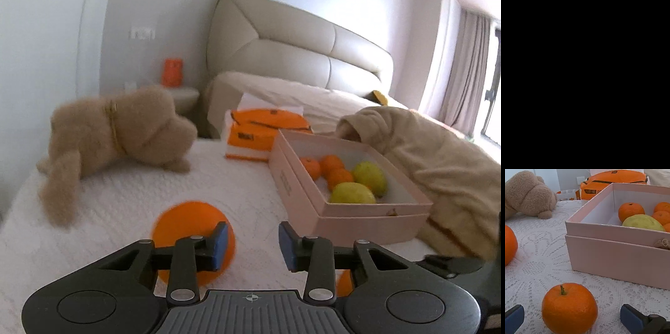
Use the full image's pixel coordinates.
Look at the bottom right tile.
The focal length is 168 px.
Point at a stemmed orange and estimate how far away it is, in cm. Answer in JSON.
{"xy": [569, 310], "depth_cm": 12.6}
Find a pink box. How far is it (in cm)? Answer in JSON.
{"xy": [648, 259], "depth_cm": 15.5}
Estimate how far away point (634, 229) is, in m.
0.147
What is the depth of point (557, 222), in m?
0.351
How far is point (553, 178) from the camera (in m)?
1.531
